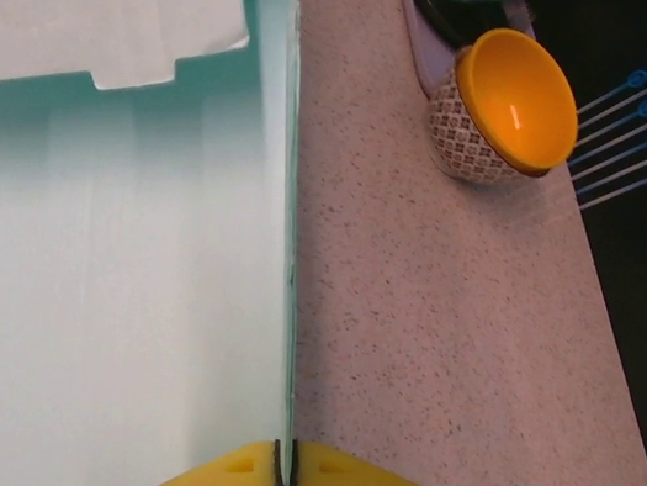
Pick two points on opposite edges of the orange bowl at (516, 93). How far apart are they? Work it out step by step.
Physical size ~ 11.0 cm
Edge pixels: (479, 38), (561, 161)
Size in the image = sqrt((561 - 479)**2 + (161 - 38)**2) = 148 px
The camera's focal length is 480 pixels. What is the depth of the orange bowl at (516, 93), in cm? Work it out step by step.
Depth = focal length * physical size / size in the image = 480 * 11.0 / 148 = 35.7 cm
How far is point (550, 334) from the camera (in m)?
0.420
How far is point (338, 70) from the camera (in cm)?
37.6
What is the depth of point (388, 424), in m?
0.296
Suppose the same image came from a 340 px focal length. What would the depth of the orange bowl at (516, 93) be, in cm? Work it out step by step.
Depth = focal length * physical size / size in the image = 340 * 11.0 / 148 = 25.3 cm
